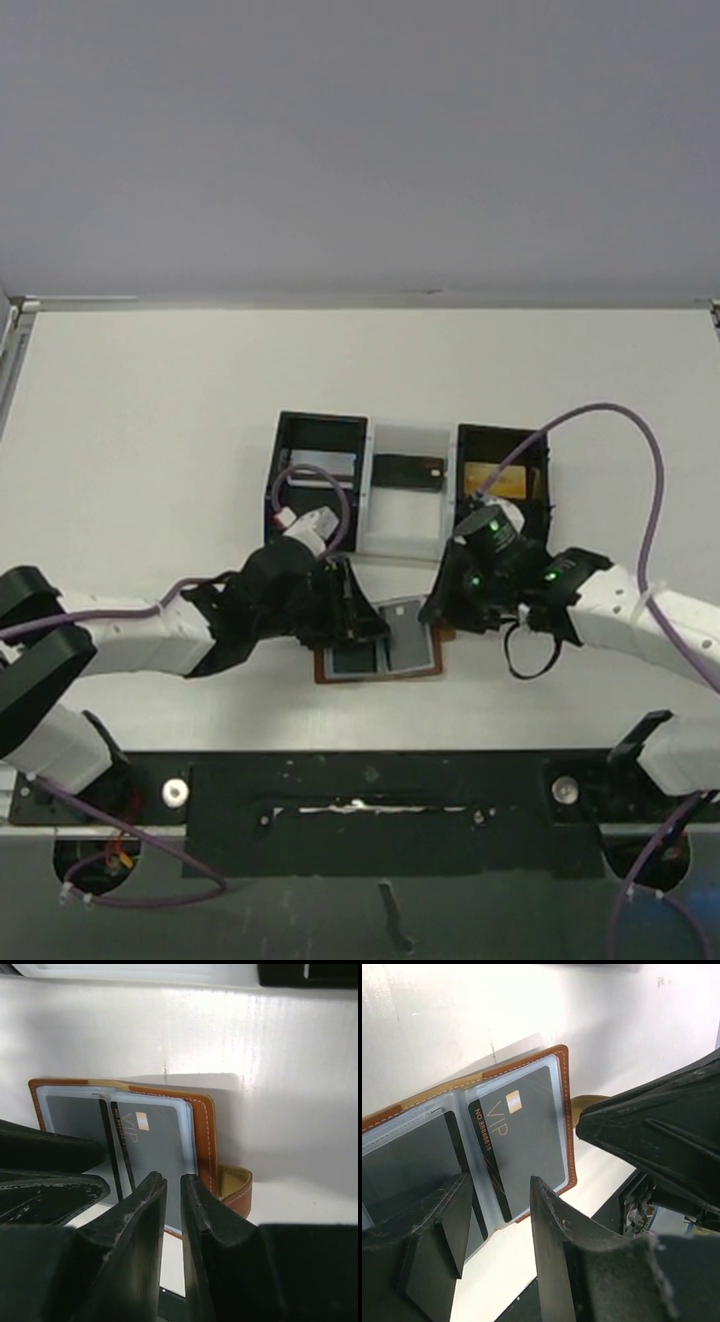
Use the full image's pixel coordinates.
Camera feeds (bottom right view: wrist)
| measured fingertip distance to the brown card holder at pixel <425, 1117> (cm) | 5 |
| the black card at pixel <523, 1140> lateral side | right |
